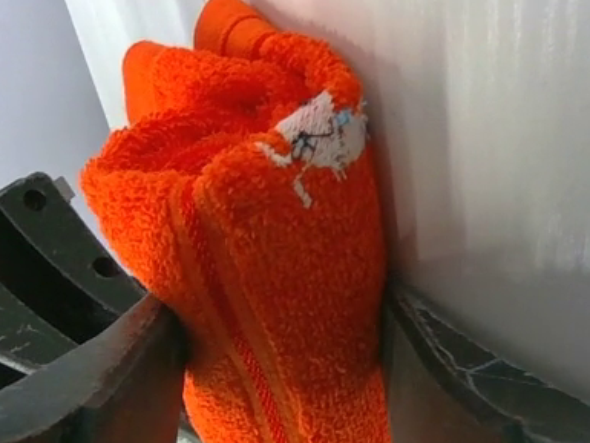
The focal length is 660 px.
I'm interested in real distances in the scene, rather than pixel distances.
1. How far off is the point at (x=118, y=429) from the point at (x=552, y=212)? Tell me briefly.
64 mm
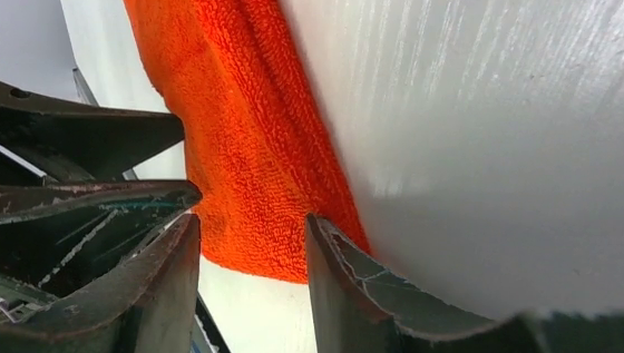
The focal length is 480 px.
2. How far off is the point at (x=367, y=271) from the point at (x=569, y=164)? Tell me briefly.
40 mm
